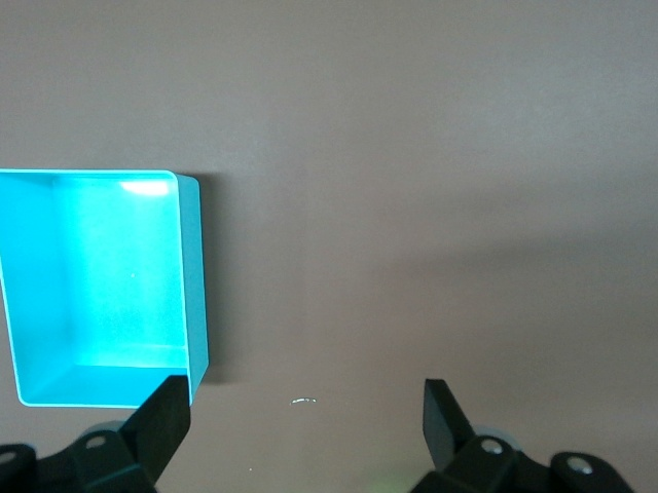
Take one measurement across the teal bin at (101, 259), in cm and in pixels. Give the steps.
True span ≈ 33.5 cm
Opposite edges: (104, 171), (104, 407)
Span in pixels = 407 − 171 = 236 px
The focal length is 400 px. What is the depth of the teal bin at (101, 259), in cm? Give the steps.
Distance from the camera = focal length × true span ÷ span in pixels = 400 × 33.5 ÷ 236 = 56.8 cm
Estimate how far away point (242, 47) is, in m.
0.540
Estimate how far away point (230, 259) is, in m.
0.600
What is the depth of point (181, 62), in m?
0.545
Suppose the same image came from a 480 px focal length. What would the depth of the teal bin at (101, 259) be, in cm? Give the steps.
Distance from the camera = focal length × true span ÷ span in pixels = 480 × 33.5 ÷ 236 = 68.1 cm
